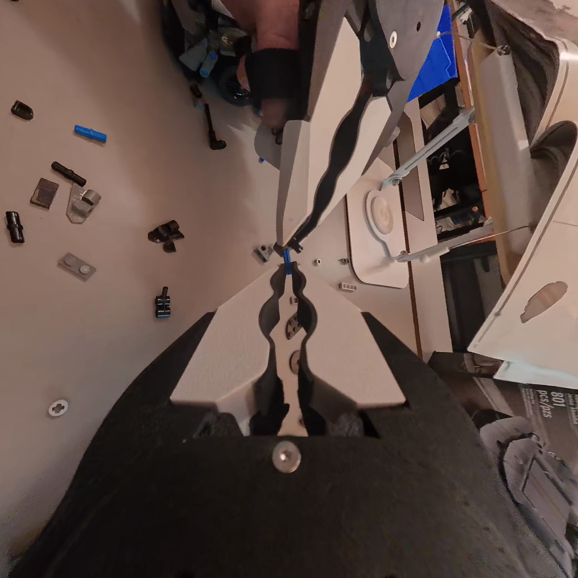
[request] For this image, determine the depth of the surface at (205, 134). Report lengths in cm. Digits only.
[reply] 21.5
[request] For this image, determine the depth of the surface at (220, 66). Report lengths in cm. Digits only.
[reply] 20.9
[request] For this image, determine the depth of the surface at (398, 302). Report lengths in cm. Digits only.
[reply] 40.4
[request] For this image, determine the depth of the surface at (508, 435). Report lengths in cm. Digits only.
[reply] 33.0
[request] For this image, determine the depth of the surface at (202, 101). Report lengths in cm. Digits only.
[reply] 21.5
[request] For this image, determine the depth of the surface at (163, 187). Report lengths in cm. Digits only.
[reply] 18.5
